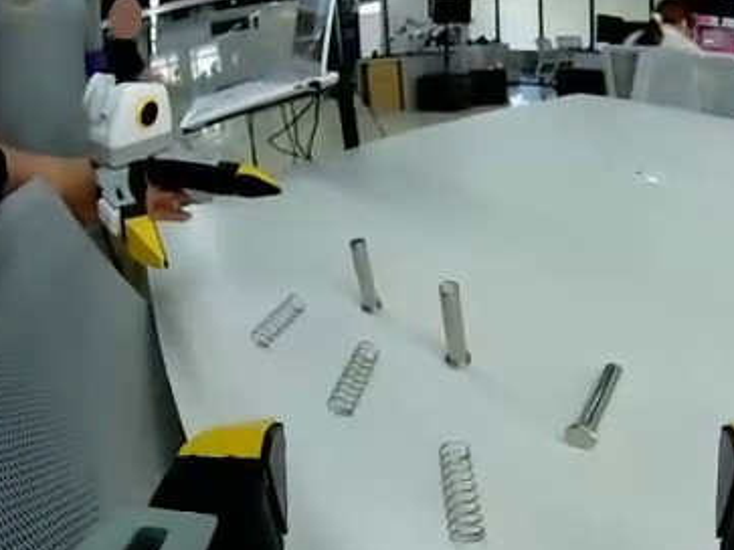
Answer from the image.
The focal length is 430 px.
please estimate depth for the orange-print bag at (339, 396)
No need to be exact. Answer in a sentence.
I'd need a view that shows the orange-print bag, and this one doesn't.

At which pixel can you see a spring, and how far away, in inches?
(462, 488), 7 inches

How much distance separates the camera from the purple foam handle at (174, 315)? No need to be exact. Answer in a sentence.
I can't find the purple foam handle in this picture.

